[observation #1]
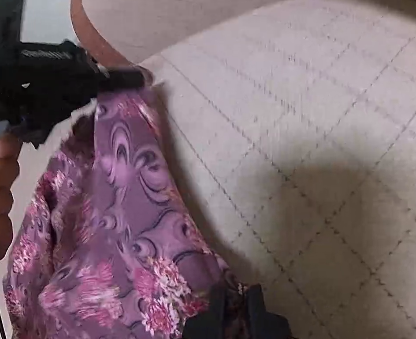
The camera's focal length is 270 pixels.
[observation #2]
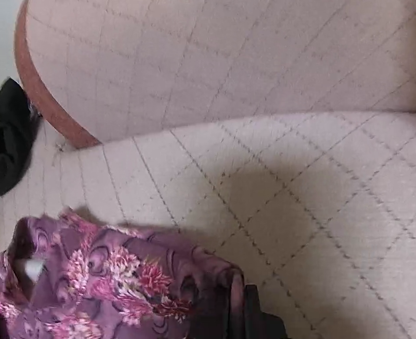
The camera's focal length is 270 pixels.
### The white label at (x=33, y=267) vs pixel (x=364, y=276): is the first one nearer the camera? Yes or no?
no

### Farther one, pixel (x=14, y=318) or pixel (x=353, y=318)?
pixel (x=14, y=318)

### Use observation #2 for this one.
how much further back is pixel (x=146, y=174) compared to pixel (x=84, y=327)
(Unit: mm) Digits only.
79

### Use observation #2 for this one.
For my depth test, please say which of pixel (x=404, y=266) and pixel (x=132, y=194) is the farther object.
pixel (x=132, y=194)

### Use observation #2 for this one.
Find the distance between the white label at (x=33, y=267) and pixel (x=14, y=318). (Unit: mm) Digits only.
70

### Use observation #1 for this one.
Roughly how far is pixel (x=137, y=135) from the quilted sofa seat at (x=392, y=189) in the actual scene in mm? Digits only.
177

